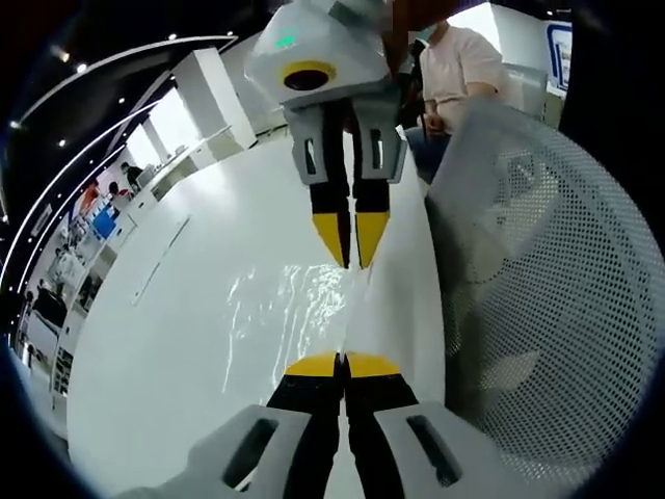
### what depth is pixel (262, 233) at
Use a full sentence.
The estimated depth of pixel (262, 233) from the camera is 0.353 meters.

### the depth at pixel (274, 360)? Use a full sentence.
The camera is separated from pixel (274, 360) by 0.198 meters.

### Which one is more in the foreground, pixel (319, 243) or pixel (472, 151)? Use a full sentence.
Of pixel (319, 243) and pixel (472, 151), the camera is closer to pixel (472, 151).

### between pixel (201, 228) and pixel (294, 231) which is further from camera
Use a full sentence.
In terms of distance to the camera, between pixel (201, 228) and pixel (294, 231) the larger belongs to pixel (201, 228).

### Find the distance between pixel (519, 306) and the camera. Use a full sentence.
The estimated depth of pixel (519, 306) from the camera is 0.122 meters.

